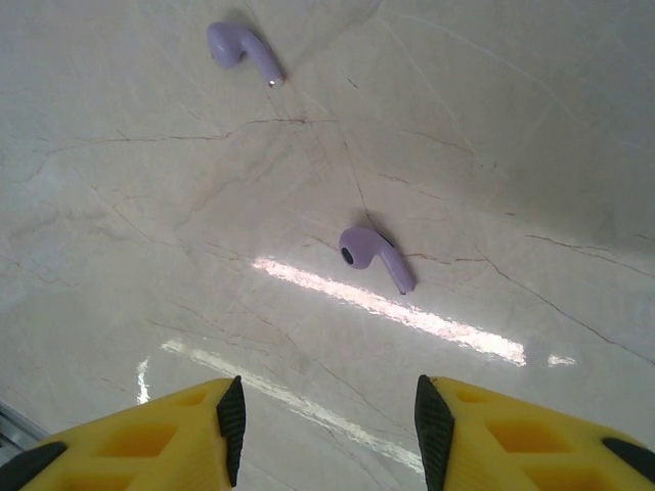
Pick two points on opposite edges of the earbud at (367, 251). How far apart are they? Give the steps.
True span ≈ 2.9 cm
Edge pixels: (341, 237), (410, 274)
Span in the image = √((410 − 341)² + (274 − 237)²) = 78 px
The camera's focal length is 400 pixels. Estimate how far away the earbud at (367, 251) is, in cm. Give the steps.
Distance = focal length × true span / span in the image = 400 × 2.9 / 78 = 14.9 cm
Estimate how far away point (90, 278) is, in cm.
23.7
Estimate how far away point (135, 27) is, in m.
0.171
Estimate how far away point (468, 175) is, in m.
0.131
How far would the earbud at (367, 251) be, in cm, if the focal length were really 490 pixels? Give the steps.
Distance = focal length × true span / span in the image = 490 × 2.9 / 78 = 18.2 cm
